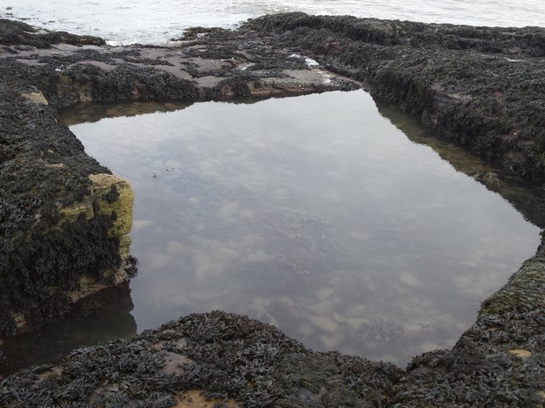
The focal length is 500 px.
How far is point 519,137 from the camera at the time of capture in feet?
34.7

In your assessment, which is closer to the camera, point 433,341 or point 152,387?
point 152,387

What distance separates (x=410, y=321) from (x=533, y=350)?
4.69 ft

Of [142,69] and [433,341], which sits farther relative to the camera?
[142,69]

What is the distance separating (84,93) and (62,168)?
23.6 feet

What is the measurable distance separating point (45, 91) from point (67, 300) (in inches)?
324

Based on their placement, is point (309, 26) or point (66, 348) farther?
point (309, 26)

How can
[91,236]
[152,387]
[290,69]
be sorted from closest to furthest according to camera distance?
1. [152,387]
2. [91,236]
3. [290,69]

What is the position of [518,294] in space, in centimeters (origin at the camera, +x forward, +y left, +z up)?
(613, -294, -108)

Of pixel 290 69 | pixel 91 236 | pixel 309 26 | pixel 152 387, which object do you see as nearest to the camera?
pixel 152 387

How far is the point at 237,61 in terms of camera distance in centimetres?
1666

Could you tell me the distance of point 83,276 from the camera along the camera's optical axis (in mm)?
6227

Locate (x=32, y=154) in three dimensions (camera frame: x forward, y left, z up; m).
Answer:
(7.13, 3.52, 0.73)

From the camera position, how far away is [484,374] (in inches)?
185

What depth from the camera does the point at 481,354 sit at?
5023 mm

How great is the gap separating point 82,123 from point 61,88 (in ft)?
6.66

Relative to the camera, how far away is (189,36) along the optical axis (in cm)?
2059

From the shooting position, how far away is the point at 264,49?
18663 mm

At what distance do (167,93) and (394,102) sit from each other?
20.7 feet

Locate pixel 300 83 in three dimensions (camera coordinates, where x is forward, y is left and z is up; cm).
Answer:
(1479, -82, 356)

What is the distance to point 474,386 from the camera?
457cm

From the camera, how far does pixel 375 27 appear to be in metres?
19.1

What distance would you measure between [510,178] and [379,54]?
8340 millimetres
